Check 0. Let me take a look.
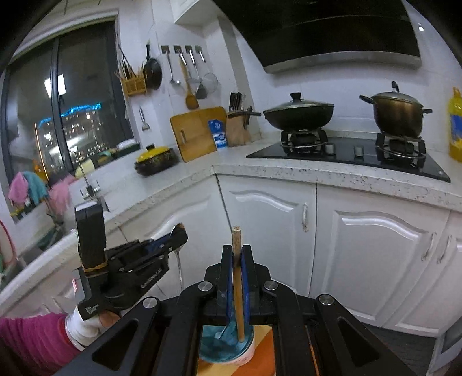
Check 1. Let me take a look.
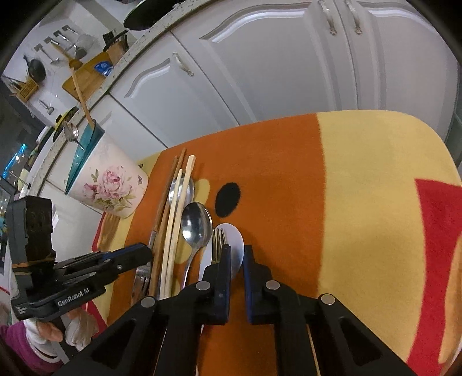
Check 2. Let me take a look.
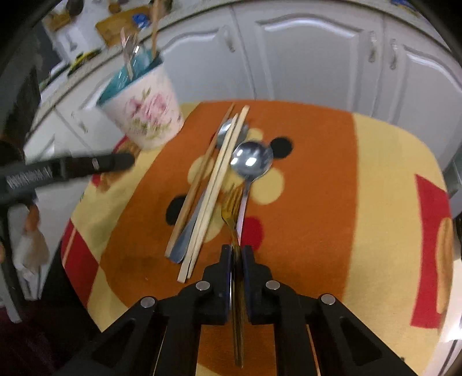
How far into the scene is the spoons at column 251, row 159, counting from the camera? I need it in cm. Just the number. 16.3
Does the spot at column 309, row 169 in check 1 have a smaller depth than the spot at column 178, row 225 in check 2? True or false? true
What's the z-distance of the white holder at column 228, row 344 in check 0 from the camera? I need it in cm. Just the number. 24.5
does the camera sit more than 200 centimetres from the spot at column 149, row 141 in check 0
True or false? false
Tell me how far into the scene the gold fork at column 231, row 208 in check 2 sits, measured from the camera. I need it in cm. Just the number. 15.9
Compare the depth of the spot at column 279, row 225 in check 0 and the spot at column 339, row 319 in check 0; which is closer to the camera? spot at column 339, row 319 in check 0
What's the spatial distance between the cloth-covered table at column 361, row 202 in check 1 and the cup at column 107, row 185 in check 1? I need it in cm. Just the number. 28.4
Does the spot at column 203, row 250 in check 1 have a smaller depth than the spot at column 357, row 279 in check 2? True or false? false
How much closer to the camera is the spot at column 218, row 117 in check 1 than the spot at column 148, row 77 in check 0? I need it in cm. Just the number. 16.7
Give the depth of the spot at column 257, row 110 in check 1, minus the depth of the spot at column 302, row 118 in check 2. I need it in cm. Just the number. 35.1
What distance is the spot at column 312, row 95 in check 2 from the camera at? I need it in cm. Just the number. 48.0
